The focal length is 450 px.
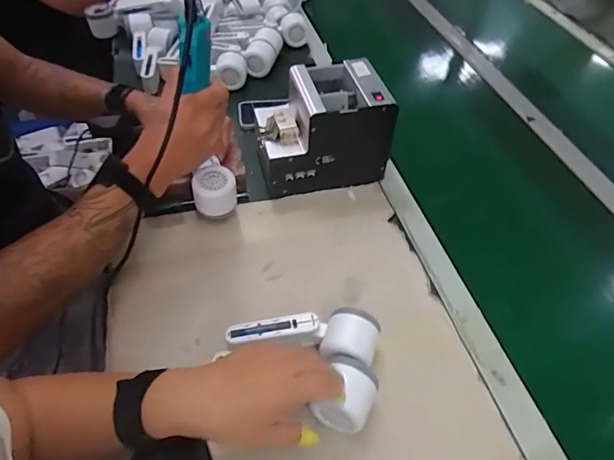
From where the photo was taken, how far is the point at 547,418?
485 millimetres

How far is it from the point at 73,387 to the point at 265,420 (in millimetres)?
171

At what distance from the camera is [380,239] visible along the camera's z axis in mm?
619

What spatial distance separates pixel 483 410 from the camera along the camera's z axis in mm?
477

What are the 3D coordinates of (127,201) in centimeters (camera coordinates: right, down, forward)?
(-20.0, -3.2, 49.7)

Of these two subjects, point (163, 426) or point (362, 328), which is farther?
point (362, 328)

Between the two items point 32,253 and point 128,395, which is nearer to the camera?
point 128,395

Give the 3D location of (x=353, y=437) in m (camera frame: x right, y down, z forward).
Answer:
(0.048, 0.215, 0.460)

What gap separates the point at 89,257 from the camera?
476 mm

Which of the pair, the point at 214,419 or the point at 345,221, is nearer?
the point at 214,419

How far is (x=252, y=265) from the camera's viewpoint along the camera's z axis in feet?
1.90

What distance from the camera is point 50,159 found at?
3.426 ft

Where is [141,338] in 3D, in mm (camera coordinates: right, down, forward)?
(-188, 124, 507)

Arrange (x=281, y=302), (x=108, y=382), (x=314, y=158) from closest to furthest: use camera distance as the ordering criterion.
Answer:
1. (x=108, y=382)
2. (x=281, y=302)
3. (x=314, y=158)

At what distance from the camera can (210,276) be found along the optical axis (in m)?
0.57

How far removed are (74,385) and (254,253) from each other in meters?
0.27

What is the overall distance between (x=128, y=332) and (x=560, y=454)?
0.48 m

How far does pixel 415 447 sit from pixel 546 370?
0.634 ft

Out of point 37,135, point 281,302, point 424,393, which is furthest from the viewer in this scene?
point 37,135

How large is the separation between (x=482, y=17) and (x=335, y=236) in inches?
53.46

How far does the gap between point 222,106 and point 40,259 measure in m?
0.25

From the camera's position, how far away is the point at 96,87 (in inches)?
26.07

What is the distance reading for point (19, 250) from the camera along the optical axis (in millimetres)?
439
